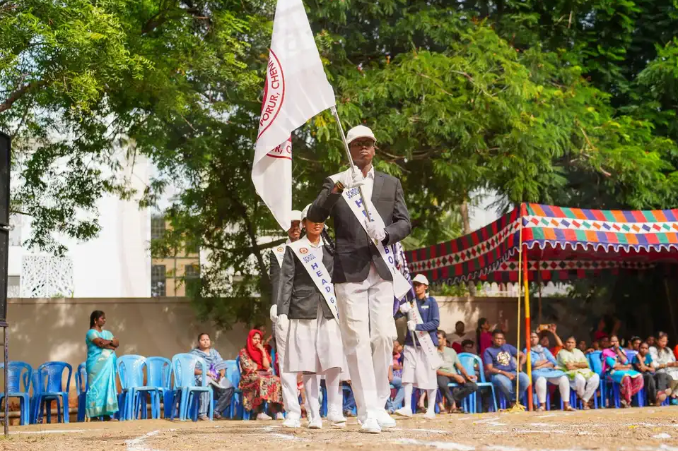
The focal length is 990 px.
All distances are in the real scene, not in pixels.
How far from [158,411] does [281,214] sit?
695 cm

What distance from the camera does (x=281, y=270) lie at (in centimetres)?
917

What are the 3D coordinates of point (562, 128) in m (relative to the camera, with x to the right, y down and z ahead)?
(3.44, -1.49, 15.16)

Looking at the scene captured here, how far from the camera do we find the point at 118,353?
17.0 meters

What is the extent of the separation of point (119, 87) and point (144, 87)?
34cm

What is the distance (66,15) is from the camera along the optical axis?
1052cm

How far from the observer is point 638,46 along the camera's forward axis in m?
18.1

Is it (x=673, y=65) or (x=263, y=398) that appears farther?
(x=673, y=65)

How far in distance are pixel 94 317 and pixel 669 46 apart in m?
10.7

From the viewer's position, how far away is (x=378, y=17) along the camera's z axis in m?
15.6

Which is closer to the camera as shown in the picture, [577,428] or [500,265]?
[577,428]

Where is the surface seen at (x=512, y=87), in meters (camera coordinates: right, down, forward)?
(2.51, -2.00, 14.28)

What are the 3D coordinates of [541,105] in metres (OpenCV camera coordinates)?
(3.10, -1.83, 15.04)

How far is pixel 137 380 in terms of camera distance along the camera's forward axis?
528 inches

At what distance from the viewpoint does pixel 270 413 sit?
13.7 m

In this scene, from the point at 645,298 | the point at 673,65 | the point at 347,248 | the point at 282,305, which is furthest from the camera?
the point at 645,298

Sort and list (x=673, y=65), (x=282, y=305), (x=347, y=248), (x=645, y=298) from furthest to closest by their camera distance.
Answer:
(x=645, y=298) → (x=673, y=65) → (x=282, y=305) → (x=347, y=248)

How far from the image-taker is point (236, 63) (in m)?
12.8

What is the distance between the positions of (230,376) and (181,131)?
407 centimetres

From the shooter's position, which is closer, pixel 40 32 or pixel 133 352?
pixel 40 32

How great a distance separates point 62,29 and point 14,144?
6.73 m

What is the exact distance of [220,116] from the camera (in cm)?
1526

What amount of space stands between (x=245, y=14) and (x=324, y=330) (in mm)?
5966
